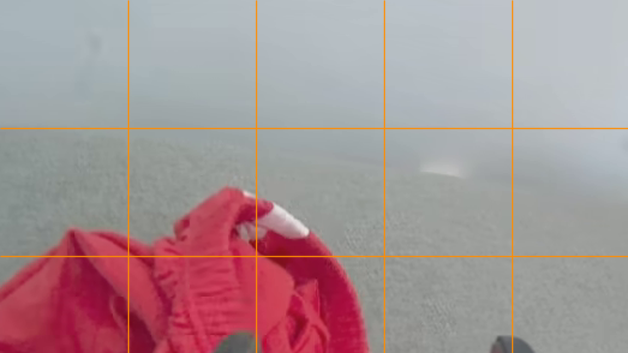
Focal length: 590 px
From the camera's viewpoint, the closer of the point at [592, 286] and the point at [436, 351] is the point at [436, 351].
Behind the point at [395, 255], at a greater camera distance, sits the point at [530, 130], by 42 cm.
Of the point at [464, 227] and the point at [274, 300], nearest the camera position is the point at [274, 300].
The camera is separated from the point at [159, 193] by 31 cm.
